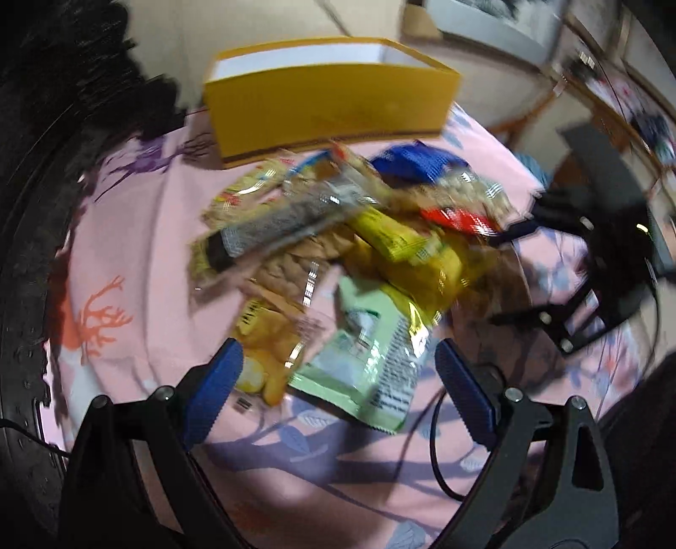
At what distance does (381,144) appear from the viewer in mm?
327

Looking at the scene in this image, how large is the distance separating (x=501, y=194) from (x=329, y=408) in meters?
0.26

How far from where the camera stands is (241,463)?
134mm

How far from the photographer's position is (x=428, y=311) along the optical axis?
18.7 cm

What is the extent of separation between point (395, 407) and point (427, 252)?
0.367ft

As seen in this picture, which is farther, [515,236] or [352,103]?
[352,103]

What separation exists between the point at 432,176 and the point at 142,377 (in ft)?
1.05

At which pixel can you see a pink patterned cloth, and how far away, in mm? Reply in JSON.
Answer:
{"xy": [127, 237], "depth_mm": 235}

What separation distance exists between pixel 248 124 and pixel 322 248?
0.18 m

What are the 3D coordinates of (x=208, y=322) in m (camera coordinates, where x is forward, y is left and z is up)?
(0.194, 0.108, -0.044)

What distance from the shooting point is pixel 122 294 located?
19.9 centimetres

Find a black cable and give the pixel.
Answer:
[432, 443]

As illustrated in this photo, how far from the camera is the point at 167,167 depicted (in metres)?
0.30

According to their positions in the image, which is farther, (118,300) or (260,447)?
(118,300)

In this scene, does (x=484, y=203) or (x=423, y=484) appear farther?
(x=484, y=203)

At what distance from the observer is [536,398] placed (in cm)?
16.4

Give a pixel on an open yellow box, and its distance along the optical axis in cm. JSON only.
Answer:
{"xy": [330, 105], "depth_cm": 25.9}

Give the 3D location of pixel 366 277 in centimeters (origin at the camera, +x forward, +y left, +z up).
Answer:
(21.2, -2.4, -0.7)

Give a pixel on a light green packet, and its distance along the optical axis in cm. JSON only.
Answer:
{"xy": [367, 358], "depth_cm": 17.0}

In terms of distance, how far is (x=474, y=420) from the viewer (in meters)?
0.07

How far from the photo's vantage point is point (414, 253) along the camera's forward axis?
0.17 m
